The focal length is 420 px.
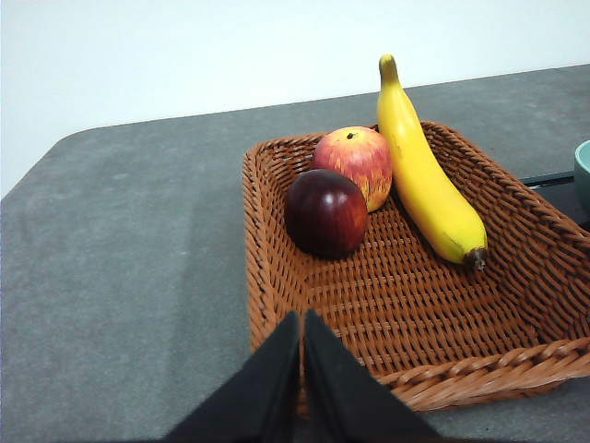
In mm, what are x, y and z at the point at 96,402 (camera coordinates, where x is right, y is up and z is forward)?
(-119, -105, 244)

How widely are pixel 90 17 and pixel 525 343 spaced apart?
0.66 meters

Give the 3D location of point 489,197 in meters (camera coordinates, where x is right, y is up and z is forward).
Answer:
(0.139, 0.019, 0.313)

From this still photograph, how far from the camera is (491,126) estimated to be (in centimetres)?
54.9

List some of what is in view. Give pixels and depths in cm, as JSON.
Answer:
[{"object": "red-yellow apple", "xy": [355, 161], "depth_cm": 33.7}, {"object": "dark red-purple fruit", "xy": [324, 211], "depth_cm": 29.6}, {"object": "banana", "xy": [424, 181], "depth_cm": 33.2}, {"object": "wicker basket", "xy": [277, 277], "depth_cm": 24.6}]

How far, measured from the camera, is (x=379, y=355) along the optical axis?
0.25m

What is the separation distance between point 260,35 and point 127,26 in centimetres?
19.1

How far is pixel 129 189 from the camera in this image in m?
0.48

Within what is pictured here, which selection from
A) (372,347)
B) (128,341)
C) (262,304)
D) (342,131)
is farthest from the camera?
(342,131)

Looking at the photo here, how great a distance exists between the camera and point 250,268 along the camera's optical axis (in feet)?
0.79

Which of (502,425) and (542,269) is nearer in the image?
(502,425)

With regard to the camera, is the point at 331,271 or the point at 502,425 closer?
the point at 502,425

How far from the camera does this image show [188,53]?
0.64 metres

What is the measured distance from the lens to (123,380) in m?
0.26

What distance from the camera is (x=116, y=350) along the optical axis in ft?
0.91

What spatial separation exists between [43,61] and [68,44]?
4.5 cm

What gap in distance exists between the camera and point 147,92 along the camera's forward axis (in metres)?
0.66

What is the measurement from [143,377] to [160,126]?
1.599ft
